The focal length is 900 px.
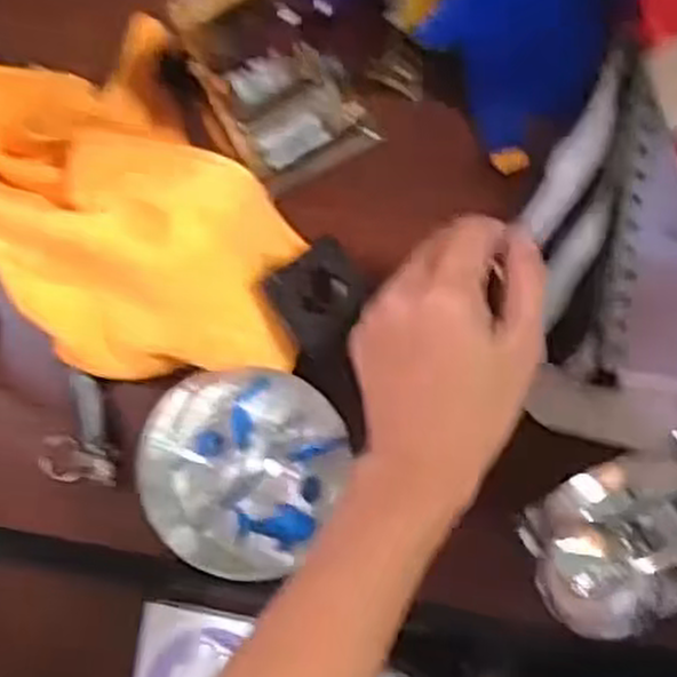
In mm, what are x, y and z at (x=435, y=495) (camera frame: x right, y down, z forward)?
(39, 64, 358)

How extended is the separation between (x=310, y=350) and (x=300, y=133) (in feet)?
0.412

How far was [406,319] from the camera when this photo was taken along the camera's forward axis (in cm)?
37.4

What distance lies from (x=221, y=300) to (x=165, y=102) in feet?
0.431

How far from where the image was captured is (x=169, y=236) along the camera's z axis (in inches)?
17.41

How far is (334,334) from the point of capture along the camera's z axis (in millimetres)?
427

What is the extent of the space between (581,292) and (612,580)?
15.9cm

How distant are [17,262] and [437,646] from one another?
39.2 centimetres

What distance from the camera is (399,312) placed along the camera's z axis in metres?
0.380

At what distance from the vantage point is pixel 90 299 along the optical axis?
0.460 metres

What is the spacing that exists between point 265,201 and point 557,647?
15.28 inches

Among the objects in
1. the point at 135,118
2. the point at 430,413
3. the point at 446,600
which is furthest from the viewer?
the point at 446,600

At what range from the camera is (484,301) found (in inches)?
14.76

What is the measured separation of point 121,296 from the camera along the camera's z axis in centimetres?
44.6

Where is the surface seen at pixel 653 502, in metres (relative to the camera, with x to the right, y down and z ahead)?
(0.128, 0.068, 0.366)

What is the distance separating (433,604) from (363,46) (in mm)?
386

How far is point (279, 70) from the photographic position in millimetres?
460

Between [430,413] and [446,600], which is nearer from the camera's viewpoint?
[430,413]

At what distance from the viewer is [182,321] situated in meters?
0.436

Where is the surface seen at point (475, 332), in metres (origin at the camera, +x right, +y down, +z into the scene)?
(0.056, -0.002, 0.368)

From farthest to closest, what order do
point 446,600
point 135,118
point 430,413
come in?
1. point 446,600
2. point 135,118
3. point 430,413

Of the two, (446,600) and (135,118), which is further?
(446,600)
